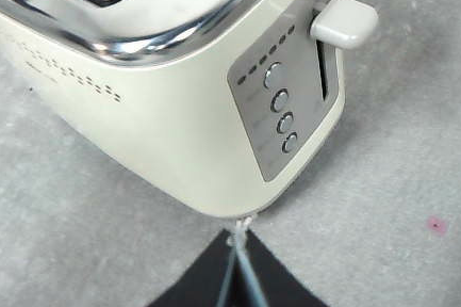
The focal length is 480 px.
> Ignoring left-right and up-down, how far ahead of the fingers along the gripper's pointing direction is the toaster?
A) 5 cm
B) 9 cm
B)
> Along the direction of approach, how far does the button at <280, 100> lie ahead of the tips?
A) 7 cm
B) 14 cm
B)
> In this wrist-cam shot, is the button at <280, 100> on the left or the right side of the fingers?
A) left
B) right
B)
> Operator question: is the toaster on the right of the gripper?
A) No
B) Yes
A)
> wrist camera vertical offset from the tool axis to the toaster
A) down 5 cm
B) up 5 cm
B)
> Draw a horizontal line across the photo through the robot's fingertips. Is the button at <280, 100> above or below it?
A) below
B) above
B)
